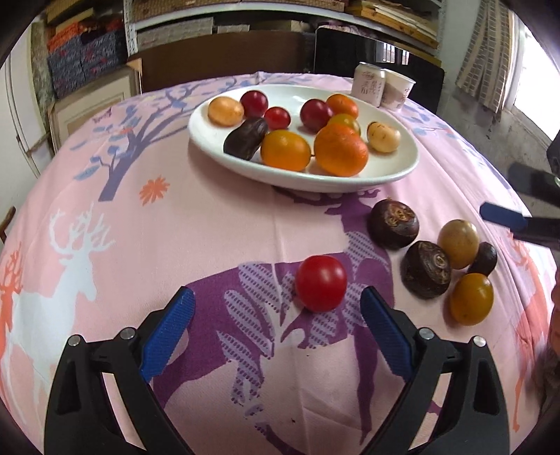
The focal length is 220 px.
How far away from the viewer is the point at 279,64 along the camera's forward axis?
843 millimetres

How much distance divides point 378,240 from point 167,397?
170 millimetres

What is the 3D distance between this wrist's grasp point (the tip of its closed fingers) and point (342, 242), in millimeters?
56

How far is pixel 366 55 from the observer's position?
5.692 feet

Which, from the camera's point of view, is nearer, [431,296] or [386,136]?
[431,296]

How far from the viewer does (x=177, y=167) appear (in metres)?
0.188

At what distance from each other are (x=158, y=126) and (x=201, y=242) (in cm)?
22.6

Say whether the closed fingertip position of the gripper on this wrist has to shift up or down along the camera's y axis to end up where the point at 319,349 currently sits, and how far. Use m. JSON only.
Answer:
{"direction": "down", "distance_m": 0.029}

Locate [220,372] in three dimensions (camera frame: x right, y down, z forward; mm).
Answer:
(-29, 74, 92)

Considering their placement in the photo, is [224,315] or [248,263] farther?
[248,263]

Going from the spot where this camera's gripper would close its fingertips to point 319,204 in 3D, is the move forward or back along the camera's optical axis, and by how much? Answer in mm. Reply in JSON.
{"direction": "forward", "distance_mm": 36}

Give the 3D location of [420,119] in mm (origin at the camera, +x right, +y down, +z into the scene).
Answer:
(304, -237, 337)

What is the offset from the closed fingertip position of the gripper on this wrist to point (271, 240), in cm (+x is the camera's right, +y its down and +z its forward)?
(-0.4, -2.8, 1.4)

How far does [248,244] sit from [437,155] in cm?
31.1

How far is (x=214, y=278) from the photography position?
125mm

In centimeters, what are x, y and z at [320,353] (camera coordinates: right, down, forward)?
(2.3, 6.6, 10.1)

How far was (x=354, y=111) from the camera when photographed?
23.4 cm

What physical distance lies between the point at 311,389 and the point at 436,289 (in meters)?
0.099

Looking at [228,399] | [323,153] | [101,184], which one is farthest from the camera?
[101,184]

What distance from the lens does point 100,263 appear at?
0.402ft

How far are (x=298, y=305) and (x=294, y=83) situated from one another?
1.522 feet

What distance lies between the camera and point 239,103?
0.736ft

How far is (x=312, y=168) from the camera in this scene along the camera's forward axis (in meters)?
0.182

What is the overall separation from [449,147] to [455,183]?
12.0 cm

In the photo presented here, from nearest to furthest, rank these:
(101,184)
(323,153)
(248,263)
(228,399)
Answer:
(228,399), (248,263), (323,153), (101,184)

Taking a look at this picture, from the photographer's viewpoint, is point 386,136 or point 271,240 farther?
point 386,136

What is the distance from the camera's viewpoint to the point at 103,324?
0.313 feet
